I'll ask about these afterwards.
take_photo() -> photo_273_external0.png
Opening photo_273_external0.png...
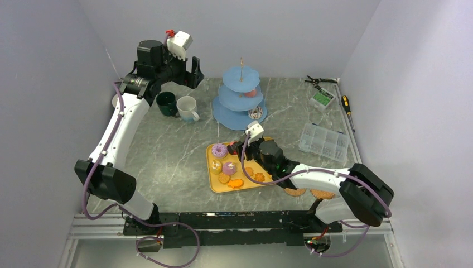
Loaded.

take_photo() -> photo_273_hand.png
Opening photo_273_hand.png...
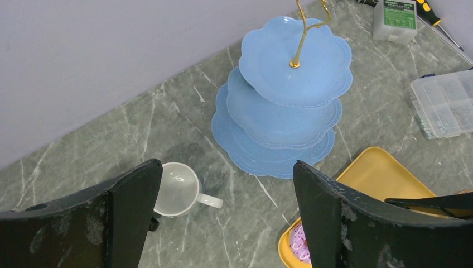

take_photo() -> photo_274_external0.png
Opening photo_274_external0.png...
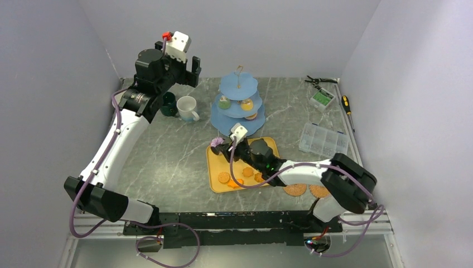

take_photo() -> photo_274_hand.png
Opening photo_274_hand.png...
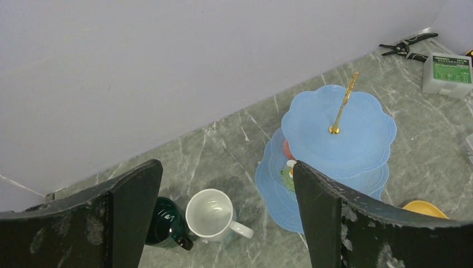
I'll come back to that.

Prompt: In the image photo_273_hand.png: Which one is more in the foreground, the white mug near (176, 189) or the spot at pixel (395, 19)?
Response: white mug near (176, 189)

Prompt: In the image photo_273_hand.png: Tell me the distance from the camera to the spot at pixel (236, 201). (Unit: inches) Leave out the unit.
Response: 18.7

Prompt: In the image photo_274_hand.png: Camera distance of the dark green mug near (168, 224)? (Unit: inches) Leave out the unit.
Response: 20.6

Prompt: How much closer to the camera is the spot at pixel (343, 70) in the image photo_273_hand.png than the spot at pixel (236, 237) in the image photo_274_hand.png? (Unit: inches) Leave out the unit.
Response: 6.5

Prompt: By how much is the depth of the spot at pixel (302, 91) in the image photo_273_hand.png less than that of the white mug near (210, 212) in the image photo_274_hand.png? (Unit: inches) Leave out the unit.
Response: 7.2

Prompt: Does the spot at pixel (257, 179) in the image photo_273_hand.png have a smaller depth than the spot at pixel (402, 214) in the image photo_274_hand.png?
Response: no

